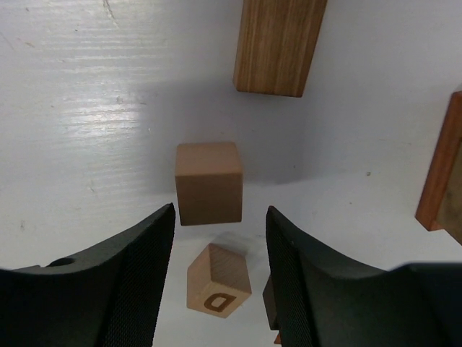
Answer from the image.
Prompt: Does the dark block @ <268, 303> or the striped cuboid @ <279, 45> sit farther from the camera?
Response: The dark block.

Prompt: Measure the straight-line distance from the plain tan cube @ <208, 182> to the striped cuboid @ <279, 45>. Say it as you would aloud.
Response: Six centimetres.

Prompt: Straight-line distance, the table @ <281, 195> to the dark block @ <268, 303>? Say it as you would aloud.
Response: Nine centimetres.

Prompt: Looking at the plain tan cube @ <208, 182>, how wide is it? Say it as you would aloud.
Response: Three centimetres.

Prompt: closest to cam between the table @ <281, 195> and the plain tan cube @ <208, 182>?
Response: The plain tan cube.

